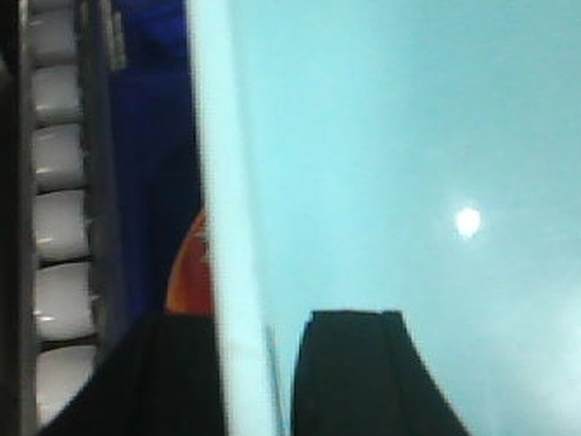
Operator: Quick one: depth of point <528, 327> in meters? Digits only.
Robot: 0.209
Operator: Give me the range from the camera to the blue bin seen at <497, 54>. Measure in meters. Digits only.
Robot: 0.206
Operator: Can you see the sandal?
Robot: no
Operator: what is distance of point <363, 239> to the camera
Measure in meters. Digits only.
Robot: 0.212
